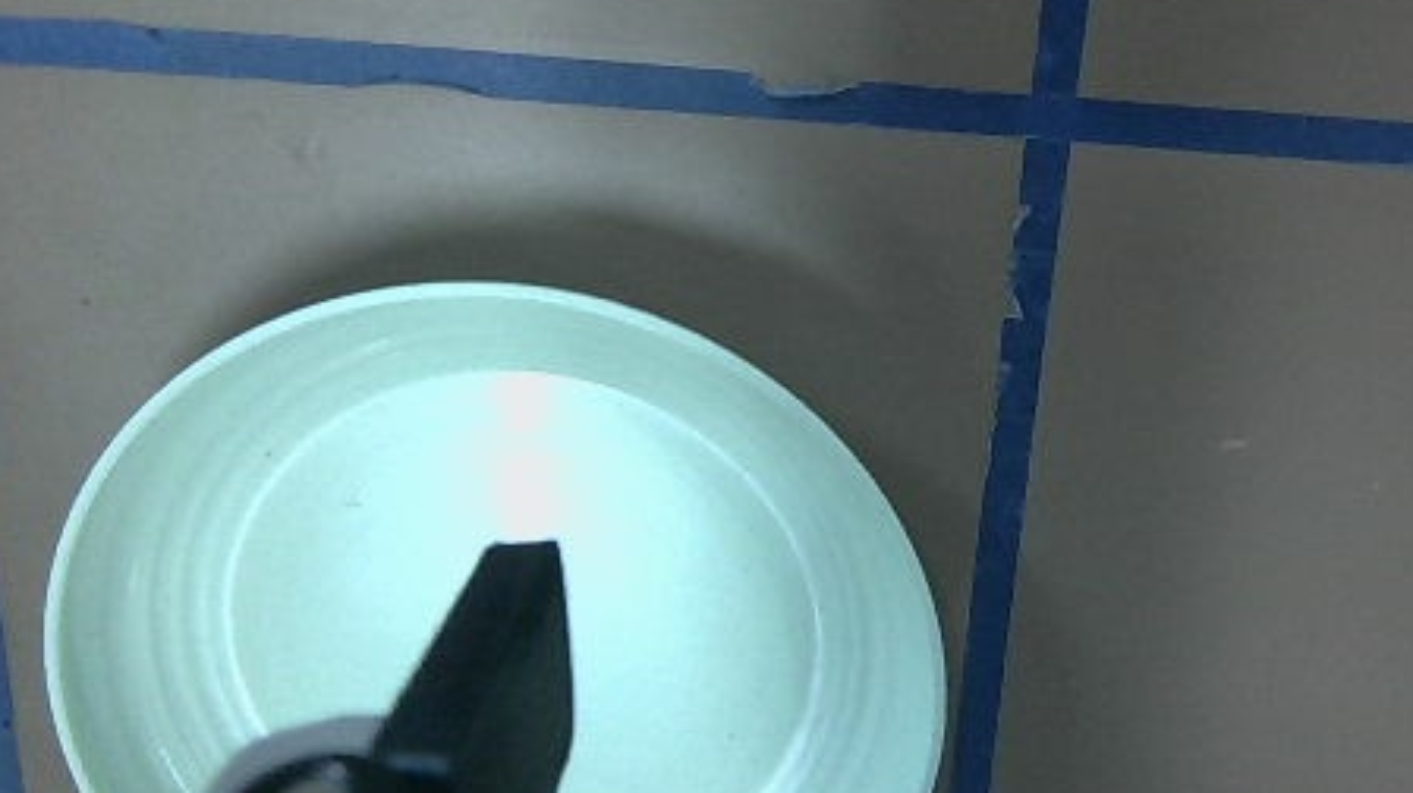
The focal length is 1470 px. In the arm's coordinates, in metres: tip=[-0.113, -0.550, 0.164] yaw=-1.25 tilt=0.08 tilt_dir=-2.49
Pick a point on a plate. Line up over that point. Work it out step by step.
Plate: pixel (278, 536)
Spot straight below the gripper: (948, 192)
Gap right in the image ≈ -0.152 m
Gap up in the image ≈ -0.075 m
Image right, in the arm's axes = (cos(yaw), sin(yaw)) = (cos(-1.25), sin(-1.25)) = (0.315, -0.949)
Image up, in the arm's axes = (-sin(yaw), cos(yaw)) = (0.949, 0.315)
Move = gap right × image right + gap up × image up = -0.152 × (0.315, -0.949) + (-0.075) × (0.949, 0.315) = (-0.119, 0.121) m
New position = tip + move = (-0.113, -0.550) + (-0.119, 0.121) = (-0.232, -0.429) m
Distance to move = √((-0.119)² + 0.121²) = 0.170 m
Already lined up (within 0.02 m)? 0.170 ≥ 0.02, so no
